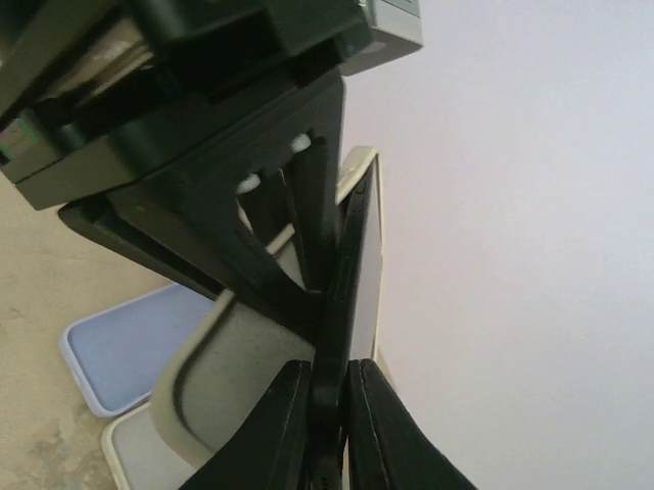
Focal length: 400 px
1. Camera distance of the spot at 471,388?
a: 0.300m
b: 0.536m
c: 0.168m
b
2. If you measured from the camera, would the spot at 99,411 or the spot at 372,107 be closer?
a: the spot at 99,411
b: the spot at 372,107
a
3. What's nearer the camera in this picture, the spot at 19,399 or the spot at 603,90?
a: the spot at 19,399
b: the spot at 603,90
a
